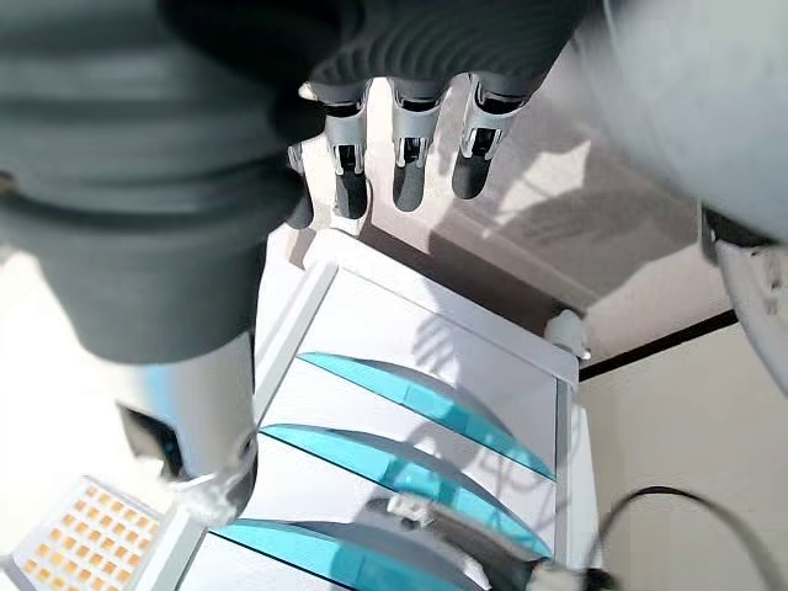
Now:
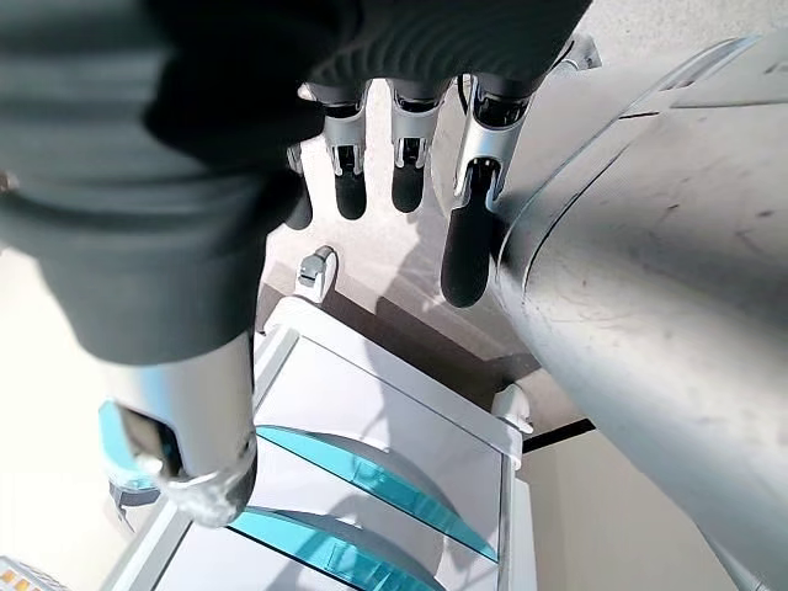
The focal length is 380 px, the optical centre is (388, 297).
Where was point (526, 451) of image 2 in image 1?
[583, 378]
